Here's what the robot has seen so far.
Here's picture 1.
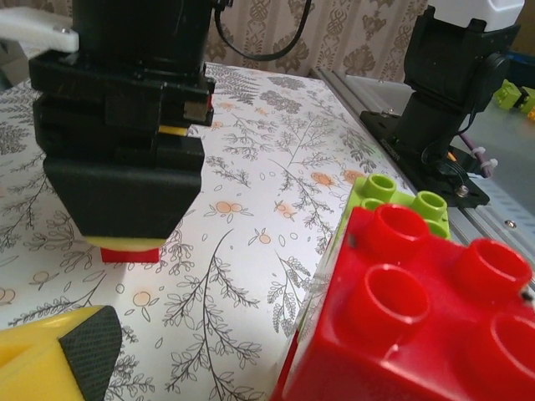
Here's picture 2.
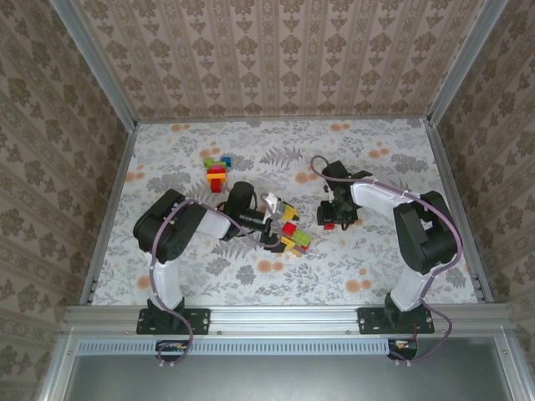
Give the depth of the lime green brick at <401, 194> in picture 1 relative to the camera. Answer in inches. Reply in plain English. The camera is separated from the lime green brick at <401, 194> in picture 1 by 4.3 in.
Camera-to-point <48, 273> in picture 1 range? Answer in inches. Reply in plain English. Point <48, 273> in picture 1 has a depth from the camera of 6.9 in.
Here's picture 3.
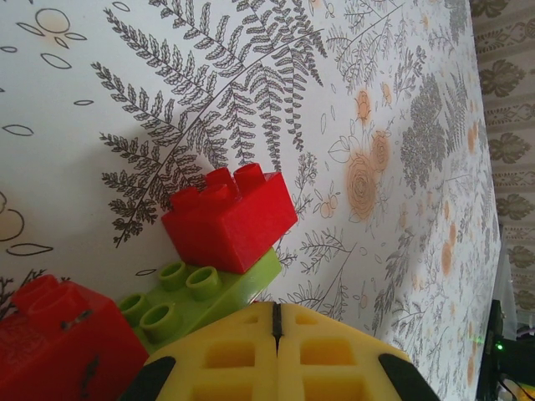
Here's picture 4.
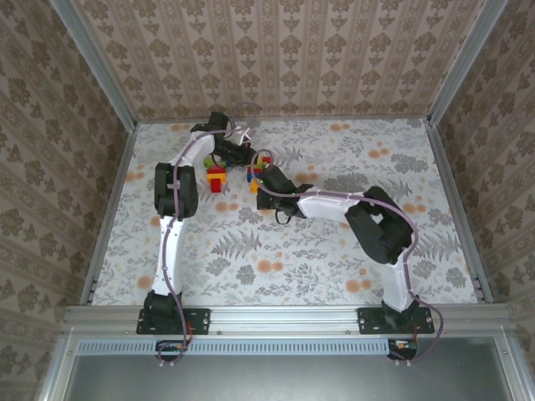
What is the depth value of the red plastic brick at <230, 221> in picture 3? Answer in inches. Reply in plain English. The depth of the red plastic brick at <230, 221> in picture 3 is 3.6 in.
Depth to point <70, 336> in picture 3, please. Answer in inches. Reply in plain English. The range from the camera to point <70, 336> in picture 3 is 2.4 in.
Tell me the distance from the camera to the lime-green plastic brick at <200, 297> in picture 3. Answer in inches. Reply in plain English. Relative to the camera, the lime-green plastic brick at <200, 297> in picture 3 sits at a depth of 3.5 in.
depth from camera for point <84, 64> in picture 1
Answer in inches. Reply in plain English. The estimated depth of point <84, 64> in picture 1 from the camera is 4.6 in.
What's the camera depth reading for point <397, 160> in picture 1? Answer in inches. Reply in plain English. The image puts point <397, 160> in picture 1 at a depth of 14.5 in.
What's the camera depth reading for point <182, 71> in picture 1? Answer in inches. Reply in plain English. Seen from the camera, point <182, 71> in picture 1 lies at a depth of 5.4 in.
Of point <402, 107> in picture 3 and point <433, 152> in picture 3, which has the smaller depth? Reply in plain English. Between point <402, 107> in picture 3 and point <433, 152> in picture 3, the lens is nearest to point <402, 107> in picture 3.
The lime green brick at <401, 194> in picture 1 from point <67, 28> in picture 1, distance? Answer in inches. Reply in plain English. The straight-line distance between the lime green brick at <401, 194> in picture 1 and point <67, 28> in picture 1 is 5.4 in.
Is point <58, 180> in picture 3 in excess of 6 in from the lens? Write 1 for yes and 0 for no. 0
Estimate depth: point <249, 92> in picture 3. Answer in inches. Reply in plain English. The range from the camera to point <249, 92> in picture 3 is 5.7 in.
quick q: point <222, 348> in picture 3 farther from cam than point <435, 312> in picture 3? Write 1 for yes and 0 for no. 0
